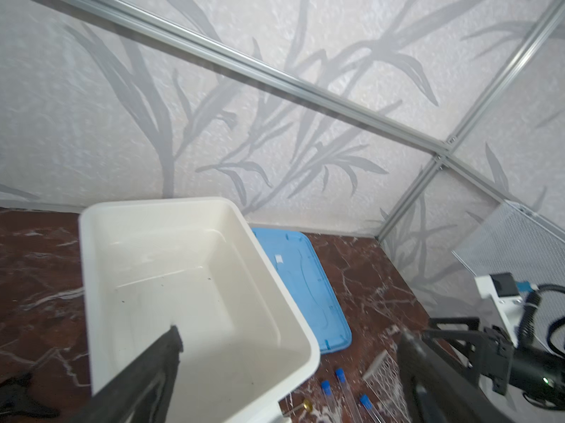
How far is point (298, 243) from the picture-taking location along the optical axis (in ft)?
2.40

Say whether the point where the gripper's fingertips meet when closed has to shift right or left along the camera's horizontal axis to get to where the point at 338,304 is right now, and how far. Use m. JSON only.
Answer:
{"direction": "right", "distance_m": 0.144}

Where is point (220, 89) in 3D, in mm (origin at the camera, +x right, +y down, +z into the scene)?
(-130, -241, 501)

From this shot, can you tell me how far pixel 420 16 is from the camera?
52.7cm

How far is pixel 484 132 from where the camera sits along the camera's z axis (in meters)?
0.71

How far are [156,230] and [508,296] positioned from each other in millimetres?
575

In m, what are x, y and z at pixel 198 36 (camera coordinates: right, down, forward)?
(-0.144, -0.283, 0.413)

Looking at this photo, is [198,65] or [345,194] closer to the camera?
[198,65]

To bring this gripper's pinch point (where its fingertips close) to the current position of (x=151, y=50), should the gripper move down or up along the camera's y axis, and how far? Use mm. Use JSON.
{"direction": "up", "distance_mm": 321}

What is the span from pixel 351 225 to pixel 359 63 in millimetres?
544

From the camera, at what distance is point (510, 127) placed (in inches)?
25.86

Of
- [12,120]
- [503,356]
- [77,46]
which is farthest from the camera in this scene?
[12,120]

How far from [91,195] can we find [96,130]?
156 millimetres

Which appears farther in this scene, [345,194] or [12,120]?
[345,194]

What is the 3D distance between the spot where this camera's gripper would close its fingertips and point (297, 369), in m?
0.23

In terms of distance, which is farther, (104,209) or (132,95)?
(132,95)

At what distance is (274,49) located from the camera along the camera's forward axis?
483mm

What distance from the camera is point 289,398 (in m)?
0.42

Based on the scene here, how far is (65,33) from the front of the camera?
38.5cm

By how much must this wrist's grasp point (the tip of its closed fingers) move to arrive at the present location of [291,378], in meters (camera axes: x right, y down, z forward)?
(0.010, 0.132, 0.184)

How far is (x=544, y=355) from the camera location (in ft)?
1.01

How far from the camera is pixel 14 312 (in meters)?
0.37

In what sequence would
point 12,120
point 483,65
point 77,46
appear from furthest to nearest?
point 483,65 → point 12,120 → point 77,46

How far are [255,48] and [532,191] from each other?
2.507 ft

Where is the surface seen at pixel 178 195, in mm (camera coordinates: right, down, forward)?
(-270, -38, 627)

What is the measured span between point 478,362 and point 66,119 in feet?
2.51

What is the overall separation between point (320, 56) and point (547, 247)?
668 millimetres
